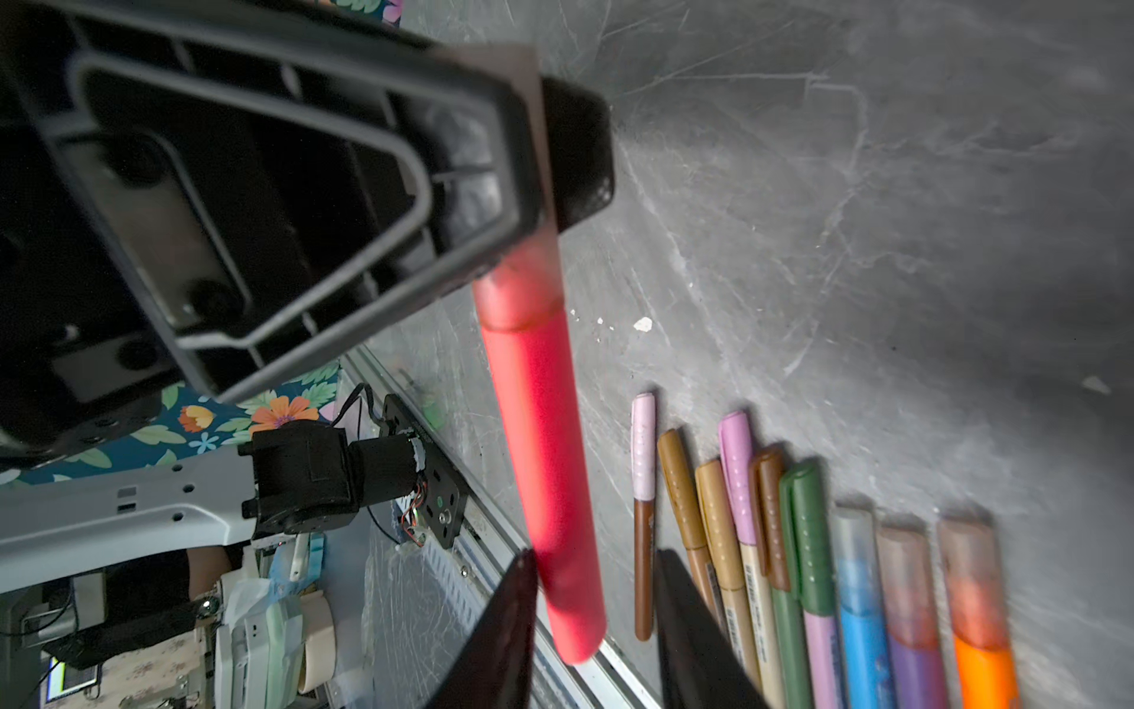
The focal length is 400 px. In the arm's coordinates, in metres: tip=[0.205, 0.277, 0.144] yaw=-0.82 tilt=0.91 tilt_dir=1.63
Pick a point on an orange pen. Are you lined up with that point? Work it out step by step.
Orange pen: pixel (986, 668)
Spot straight below the gripper: (588, 568)
Error right in the picture ≈ 0.066 m
Error up in the picture ≈ -0.052 m
Picture right, in the arm's axes = (cos(yaw), sin(yaw)) = (cos(-0.82), sin(-0.82)) = (0.682, -0.731)
Picture up, in the arm's axes = (-sin(yaw), cos(yaw)) = (0.731, 0.682)
Move = error right * picture right + error up * picture up = 0.066 * (0.682, -0.731) + (-0.052) * (0.731, 0.682) = (0.007, -0.084) m
New position = tip + move = (0.205, 0.277) + (0.007, -0.084) = (0.212, 0.193) m
Length of the move = sqrt(0.007^2 + (-0.084)^2) = 0.084 m
Lined up (within 0.02 m)? 0.084 >= 0.02, so no
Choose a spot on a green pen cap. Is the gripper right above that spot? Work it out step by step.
Green pen cap: pixel (801, 485)
Spot straight below the gripper: (588, 568)
Error right in the picture ≈ 0.010 m
Error up in the picture ≈ -0.004 m
Picture right, in the arm's axes = (cos(yaw), sin(yaw)) = (cos(-0.82), sin(-0.82)) = (0.682, -0.731)
Picture up, in the arm's axes = (-sin(yaw), cos(yaw)) = (0.731, 0.682)
Move = error right * picture right + error up * picture up = 0.010 * (0.682, -0.731) + (-0.004) * (0.731, 0.682) = (0.004, -0.010) m
New position = tip + move = (0.205, 0.277) + (0.004, -0.010) = (0.209, 0.267) m
Length of the move = sqrt(0.004^2 + (-0.010)^2) = 0.011 m
Lined up (within 0.02 m)? 0.011 < 0.02, so yes
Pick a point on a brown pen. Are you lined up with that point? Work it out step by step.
Brown pen: pixel (671, 451)
Spot straight below the gripper: (588, 568)
Error right in the picture ≈ -0.056 m (measured in the arm's xy plane; from this camera angle, the point appears right of the landing spot)
Error up in the picture ≈ 0.002 m
Picture right, in the arm's axes = (cos(yaw), sin(yaw)) = (cos(-0.82), sin(-0.82)) = (0.682, -0.731)
Picture up, in the arm's axes = (-sin(yaw), cos(yaw)) = (0.731, 0.682)
Move = error right * picture right + error up * picture up = -0.056 * (0.682, -0.731) + 0.002 * (0.731, 0.682) = (-0.037, 0.042) m
New position = tip + move = (0.205, 0.277) + (-0.037, 0.042) = (0.168, 0.319) m
Length of the move = sqrt((-0.037)^2 + 0.042^2) = 0.056 m
Lined up (within 0.02 m)? 0.056 >= 0.02, so no
